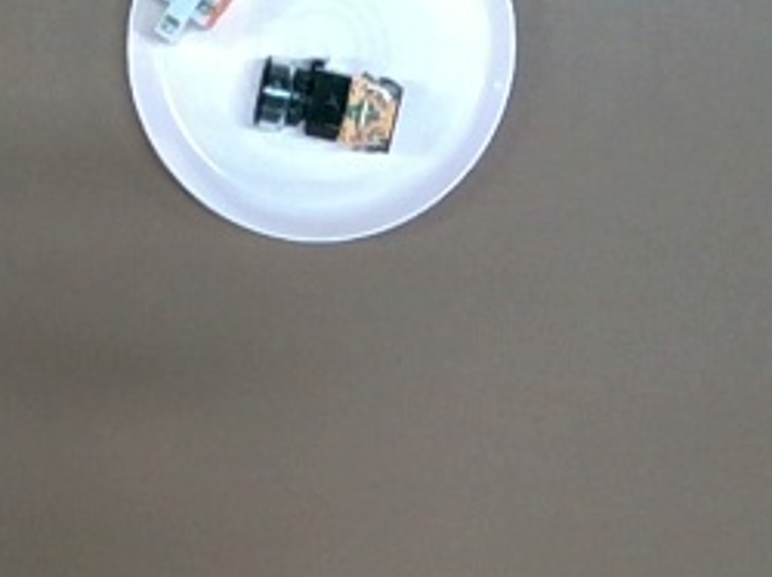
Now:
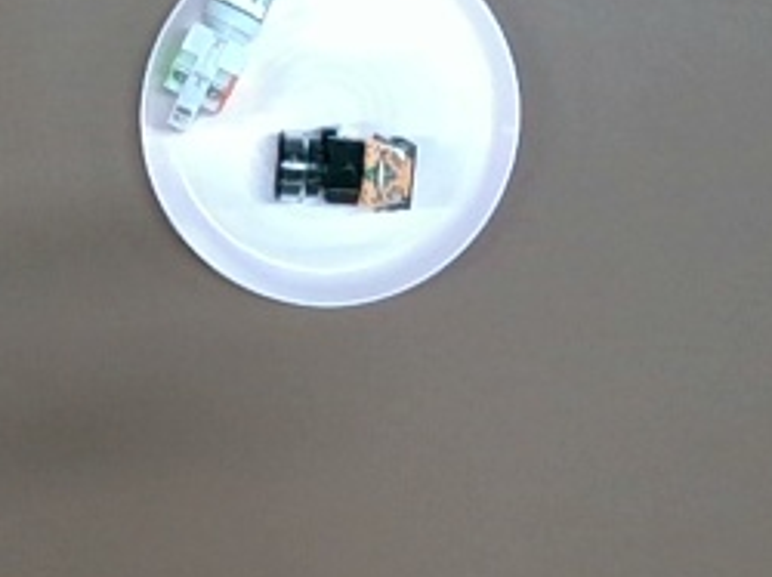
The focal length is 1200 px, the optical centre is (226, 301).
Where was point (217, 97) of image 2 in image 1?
[209, 12]
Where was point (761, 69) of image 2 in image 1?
[764, 59]
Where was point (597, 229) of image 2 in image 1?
[575, 199]
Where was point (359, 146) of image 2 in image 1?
[346, 82]
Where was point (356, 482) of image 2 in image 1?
[298, 419]
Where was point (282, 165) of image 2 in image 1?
[265, 90]
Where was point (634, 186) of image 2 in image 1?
[618, 161]
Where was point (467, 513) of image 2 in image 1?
[405, 465]
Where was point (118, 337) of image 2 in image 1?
[80, 242]
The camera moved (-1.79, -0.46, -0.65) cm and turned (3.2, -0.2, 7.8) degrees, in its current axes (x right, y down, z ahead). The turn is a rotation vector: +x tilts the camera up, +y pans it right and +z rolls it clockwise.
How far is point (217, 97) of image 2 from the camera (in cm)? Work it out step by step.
In image 1: (209, 12)
Lens distortion: small
Without the rotation = (209, 12) rotated by (-3.2, 0.2, -7.8) degrees = (179, 86)
Disparity in x = 179 − 217 = -38 px
Pixels from centre = 179 − 226 = -47 px
Depth = (focal length × move right − pixels from centre × move ahead) / disparity = (1200 × (-1.79) − (-47) × (-0.65)) / (-38) = (-2148 − 30.55) / (-38) = -2178.55 / (-38) = 57.3 cm
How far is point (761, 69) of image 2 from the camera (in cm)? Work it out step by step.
In image 1: (764, 59)
Lens distortion: small
Without the rotation = (764, 59) rotated by (-3.2, 0.2, -7.8) degrees = (730, 57)
Disparity in x = 730 − 761 = -31 px
Pixels from centre = 730 − 226 = 504 px
Depth = (focal length × move right − pixels from centre × move ahead) / disparity = (1200 × (-1.79) − 504 × (-0.65)) / (-31) = (-2148 − (-327.6)) / (-31) = -1820.4 / (-31) = 58.7 cm
